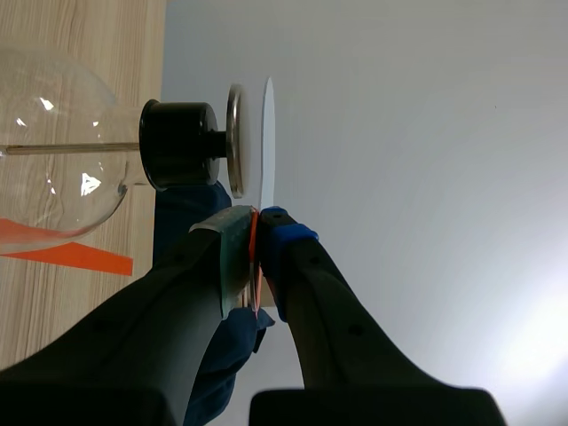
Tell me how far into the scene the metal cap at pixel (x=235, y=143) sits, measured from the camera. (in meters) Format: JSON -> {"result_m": 0.131}
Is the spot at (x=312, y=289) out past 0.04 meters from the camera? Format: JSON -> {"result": true}
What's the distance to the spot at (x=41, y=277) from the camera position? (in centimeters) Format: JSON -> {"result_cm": 23.5}
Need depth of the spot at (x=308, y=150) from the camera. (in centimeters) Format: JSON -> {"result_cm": 85.8}
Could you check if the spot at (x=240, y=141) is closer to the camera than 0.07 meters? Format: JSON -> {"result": false}
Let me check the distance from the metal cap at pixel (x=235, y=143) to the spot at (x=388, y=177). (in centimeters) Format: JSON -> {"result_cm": 82.7}
